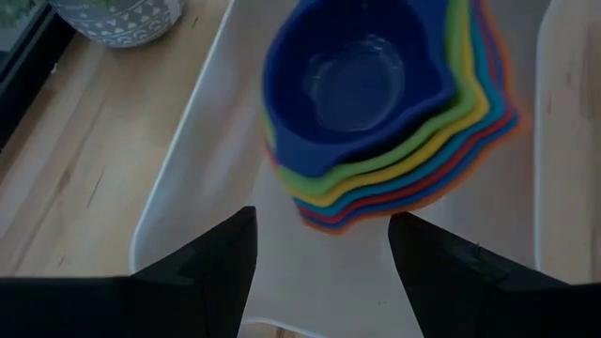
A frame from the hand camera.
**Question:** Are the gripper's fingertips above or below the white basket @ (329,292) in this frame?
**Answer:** Above

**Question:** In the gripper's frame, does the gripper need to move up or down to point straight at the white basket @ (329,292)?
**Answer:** Down

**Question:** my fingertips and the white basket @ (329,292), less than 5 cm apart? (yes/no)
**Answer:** No

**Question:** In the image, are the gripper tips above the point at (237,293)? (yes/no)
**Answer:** Yes

